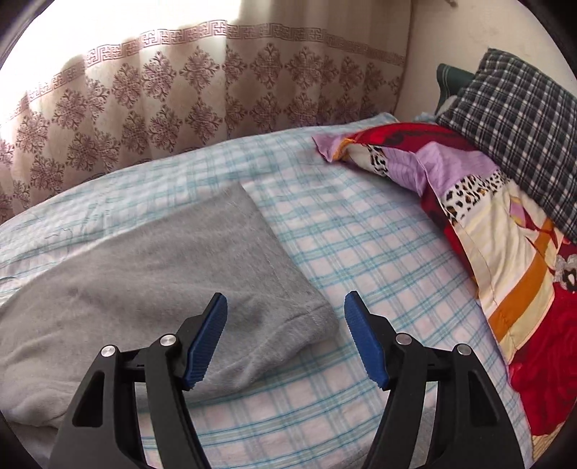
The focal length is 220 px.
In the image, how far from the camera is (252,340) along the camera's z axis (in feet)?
0.553

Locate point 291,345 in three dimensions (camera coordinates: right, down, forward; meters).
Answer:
(0.005, 0.076, 0.147)

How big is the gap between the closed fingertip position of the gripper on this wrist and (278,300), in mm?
50

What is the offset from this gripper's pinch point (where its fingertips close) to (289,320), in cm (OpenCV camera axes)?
(0.2, 2.1, 2.1)

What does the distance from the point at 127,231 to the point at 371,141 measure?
0.365 m

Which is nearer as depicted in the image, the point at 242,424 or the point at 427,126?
the point at 242,424

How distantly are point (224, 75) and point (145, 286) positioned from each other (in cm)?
56.8

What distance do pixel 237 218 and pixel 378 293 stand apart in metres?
0.179

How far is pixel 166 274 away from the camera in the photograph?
0.211 meters

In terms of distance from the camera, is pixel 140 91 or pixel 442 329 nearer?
pixel 442 329

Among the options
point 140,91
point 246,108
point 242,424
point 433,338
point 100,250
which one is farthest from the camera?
point 246,108

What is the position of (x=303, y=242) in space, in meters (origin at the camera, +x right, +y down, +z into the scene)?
(0.020, 0.004, 0.244)

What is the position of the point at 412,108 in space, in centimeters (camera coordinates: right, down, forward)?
(51.1, -52.5, 67.7)

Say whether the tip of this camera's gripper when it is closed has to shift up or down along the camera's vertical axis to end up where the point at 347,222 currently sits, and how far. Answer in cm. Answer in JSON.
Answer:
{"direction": "up", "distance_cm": 5.6}

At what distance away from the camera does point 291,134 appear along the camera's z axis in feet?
1.315

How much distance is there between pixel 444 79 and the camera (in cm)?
43.0

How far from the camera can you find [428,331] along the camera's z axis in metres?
0.165

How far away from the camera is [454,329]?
0.160 m

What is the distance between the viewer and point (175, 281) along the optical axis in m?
0.203

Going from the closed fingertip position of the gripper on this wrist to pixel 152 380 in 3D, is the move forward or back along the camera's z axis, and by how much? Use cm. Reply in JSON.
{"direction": "back", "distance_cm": 8.0}

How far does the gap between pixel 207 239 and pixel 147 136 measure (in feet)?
1.713

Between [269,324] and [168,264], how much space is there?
0.441 ft

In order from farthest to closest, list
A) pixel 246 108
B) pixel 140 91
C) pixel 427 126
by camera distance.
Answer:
1. pixel 246 108
2. pixel 140 91
3. pixel 427 126

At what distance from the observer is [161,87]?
42.7cm

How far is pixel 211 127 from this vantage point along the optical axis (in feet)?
1.874

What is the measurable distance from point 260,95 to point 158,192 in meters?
0.469

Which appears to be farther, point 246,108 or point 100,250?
point 246,108
